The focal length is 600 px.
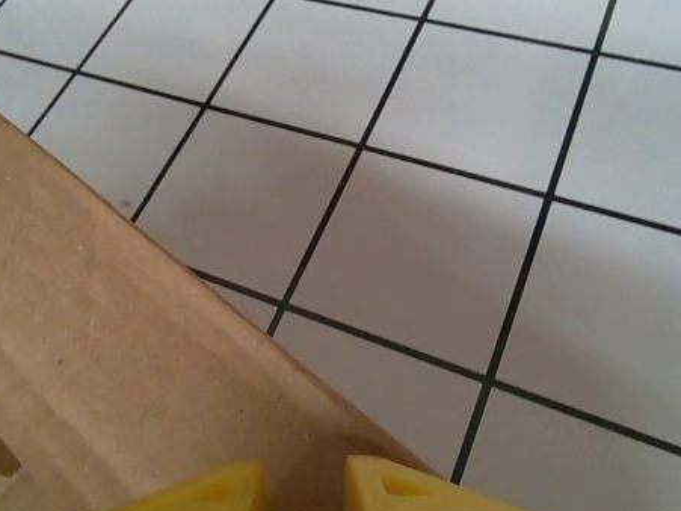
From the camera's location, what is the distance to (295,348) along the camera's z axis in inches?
10.88

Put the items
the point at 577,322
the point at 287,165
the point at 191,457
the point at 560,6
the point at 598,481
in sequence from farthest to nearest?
the point at 560,6 > the point at 287,165 > the point at 577,322 > the point at 598,481 > the point at 191,457

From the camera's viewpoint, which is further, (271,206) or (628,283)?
(271,206)

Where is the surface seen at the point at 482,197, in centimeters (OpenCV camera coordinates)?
(7.0, -2.9, 30.6)

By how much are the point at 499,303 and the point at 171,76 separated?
0.239 m

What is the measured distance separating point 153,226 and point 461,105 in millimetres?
180

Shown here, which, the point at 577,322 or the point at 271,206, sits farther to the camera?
the point at 271,206

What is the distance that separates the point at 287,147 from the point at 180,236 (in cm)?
7.7

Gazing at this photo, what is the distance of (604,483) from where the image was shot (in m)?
0.239

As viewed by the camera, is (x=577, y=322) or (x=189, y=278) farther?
(x=577, y=322)

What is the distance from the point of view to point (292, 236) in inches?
12.01

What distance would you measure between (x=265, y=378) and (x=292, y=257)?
0.196 metres

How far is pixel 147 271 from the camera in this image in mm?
116

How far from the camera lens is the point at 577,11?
359 mm

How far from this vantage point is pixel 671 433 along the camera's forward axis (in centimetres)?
24.6

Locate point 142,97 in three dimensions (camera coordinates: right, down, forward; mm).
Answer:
(-122, -97, 361)

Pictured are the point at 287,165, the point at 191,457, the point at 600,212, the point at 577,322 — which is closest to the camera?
the point at 191,457

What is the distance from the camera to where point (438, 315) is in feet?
0.913

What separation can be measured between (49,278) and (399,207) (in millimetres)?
213

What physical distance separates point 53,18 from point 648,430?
432mm

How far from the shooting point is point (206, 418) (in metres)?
0.101

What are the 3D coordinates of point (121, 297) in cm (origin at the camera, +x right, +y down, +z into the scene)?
(-4.3, 0.8, 11.3)

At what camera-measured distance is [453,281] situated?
28.5 cm
